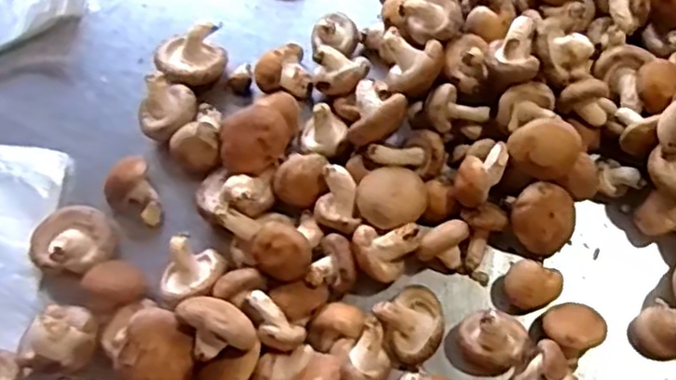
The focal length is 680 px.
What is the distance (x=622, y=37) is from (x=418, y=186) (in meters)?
0.196

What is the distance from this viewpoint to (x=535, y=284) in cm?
44.8

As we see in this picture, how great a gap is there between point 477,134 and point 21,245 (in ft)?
1.058

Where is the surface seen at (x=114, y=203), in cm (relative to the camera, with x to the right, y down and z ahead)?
(-15.1, 0.8, 51.0)

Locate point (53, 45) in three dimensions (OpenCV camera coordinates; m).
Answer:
(-0.219, -0.117, 0.584)

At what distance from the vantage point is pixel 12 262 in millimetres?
503

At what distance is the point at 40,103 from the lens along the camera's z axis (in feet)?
1.838

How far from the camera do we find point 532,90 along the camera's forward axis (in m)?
0.454

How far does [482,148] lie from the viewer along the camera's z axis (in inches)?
18.42

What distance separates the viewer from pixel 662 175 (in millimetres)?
430

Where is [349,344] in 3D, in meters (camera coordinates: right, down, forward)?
(0.011, 0.098, 0.443)

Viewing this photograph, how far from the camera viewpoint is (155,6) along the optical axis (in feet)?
1.899

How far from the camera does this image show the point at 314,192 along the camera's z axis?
483mm

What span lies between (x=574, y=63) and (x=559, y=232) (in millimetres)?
122

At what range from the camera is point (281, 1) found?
577mm

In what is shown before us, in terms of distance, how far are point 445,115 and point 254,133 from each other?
0.132 m
